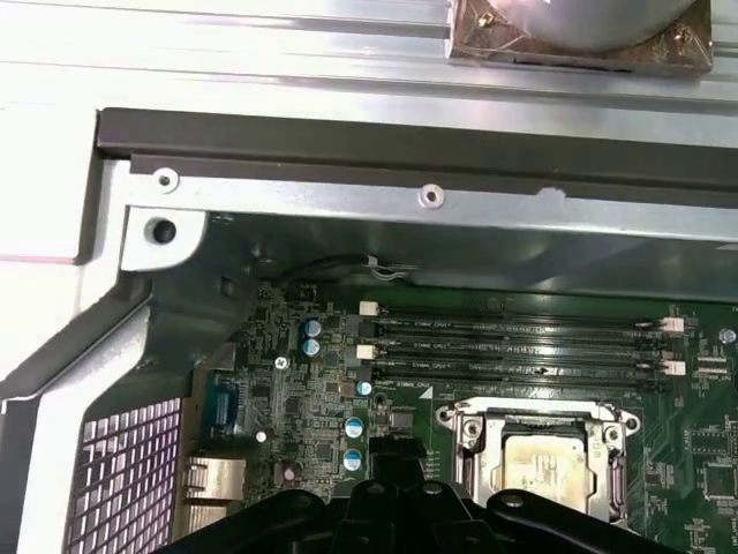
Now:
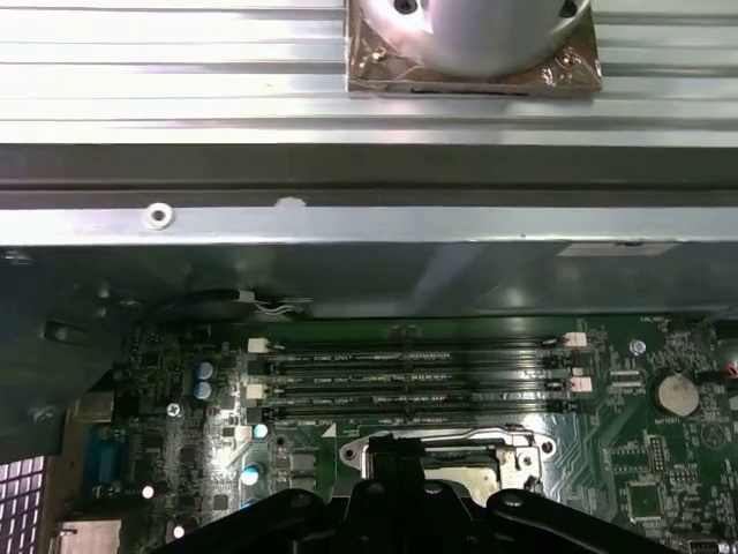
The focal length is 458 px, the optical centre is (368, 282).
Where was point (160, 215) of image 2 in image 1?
[432, 196]
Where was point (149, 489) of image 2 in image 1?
[262, 434]
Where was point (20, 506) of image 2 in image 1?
[166, 440]
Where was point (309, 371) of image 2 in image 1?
[410, 335]
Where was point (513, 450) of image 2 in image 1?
[601, 424]
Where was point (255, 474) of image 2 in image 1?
[359, 428]
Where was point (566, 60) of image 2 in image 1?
[678, 37]
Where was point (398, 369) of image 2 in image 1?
[494, 340]
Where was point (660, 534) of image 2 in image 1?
[732, 512]
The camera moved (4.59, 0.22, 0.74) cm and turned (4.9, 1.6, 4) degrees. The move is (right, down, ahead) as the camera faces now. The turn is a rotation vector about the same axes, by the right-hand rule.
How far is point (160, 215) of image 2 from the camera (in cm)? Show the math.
Same point in image 1: (432, 196)
Lens distortion: small
Without the rotation = (432, 196) rotated by (-4.9, -1.6, -4) degrees = (414, 232)
Shift in x = 414 − 160 = 254 px
Pixels from centre = 414 − 368 = 46 px
Depth = (focal length × move right − pixels from centre × move ahead) ÷ shift = (458 × 4.59 − 46 × 0.74) ÷ 254 = (2102.22 − 34.04) ÷ 254 = 2068.18 ÷ 254 = 8.1 cm
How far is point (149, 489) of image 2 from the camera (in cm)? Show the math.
Same point in image 1: (262, 434)
Lens distortion: small
Without the rotation = (262, 434) rotated by (-4.9, -1.6, -4) degrees = (257, 488)
Shift in x = 257 − 149 = 108 px
Pixels from centre = 257 − 368 = -111 px
Depth = (focal length × move right − pixels from centre × move ahead) ÷ shift = (458 × 4.59 − (-111) × 0.74) ÷ 108 = (2102.22 − (-82.14)) ÷ 108 = 2184.36 ÷ 108 = 20.2 cm
